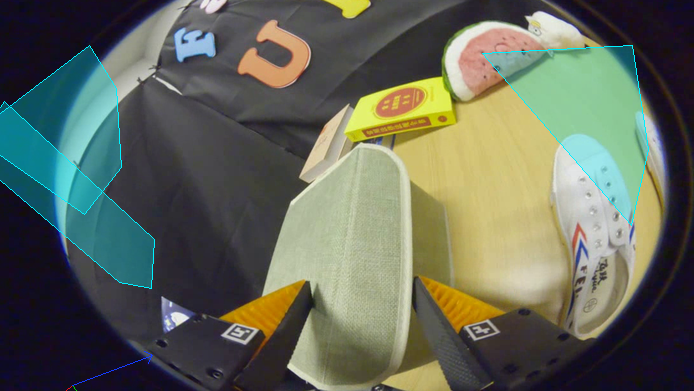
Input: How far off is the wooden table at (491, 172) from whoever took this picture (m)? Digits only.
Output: 0.246
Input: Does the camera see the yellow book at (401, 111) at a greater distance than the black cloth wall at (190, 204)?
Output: no
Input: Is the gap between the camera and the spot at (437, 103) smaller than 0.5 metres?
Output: yes
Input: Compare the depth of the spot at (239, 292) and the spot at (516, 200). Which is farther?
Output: spot at (239, 292)
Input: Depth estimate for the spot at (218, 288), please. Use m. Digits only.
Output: 0.709
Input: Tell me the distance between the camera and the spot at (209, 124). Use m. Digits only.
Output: 0.822
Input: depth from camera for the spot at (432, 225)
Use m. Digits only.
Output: 0.236
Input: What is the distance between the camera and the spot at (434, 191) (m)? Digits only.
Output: 0.326
